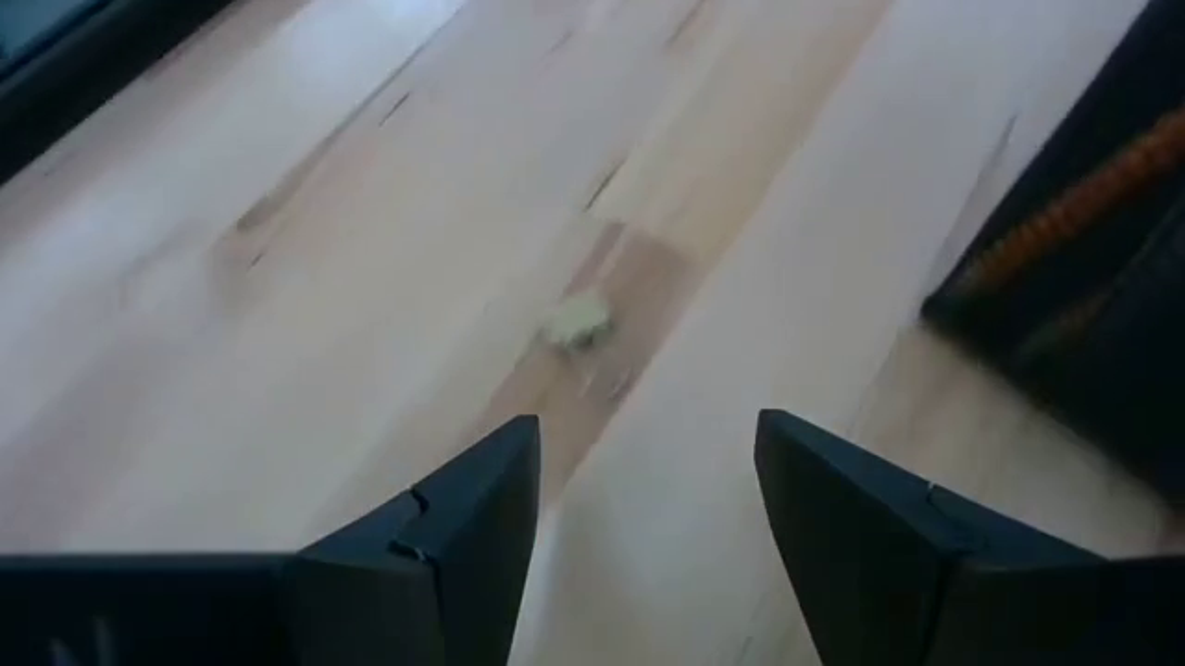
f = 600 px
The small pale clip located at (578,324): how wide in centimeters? around 1.8cm
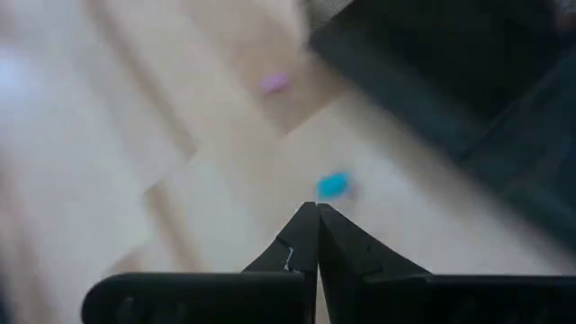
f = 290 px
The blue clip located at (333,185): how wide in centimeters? around 1.7cm
